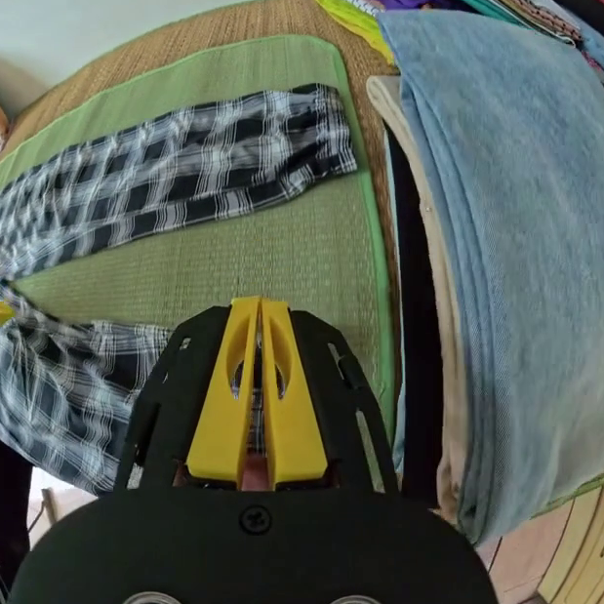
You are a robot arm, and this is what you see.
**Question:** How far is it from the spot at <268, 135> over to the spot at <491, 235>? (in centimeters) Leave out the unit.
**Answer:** 23.0

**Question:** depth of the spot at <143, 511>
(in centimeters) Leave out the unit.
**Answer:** 3.8

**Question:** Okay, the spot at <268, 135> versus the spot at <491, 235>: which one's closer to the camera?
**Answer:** spot at <491, 235>

